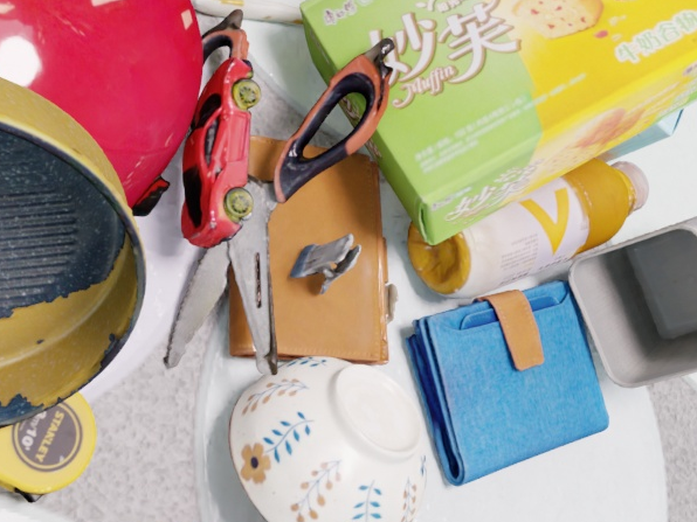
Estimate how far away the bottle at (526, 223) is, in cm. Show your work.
Opposite edges: (414, 270), (647, 188)
Physical size ≈ 16.3 cm
Size in pixels = sqrt((647 - 414)^2 + (270 - 188)^2) = 247 px
Focal length ≈ 1070 px
Depth = focal length * physical size / size in pixels = 1070 * 16.3 / 247 = 70.6 cm
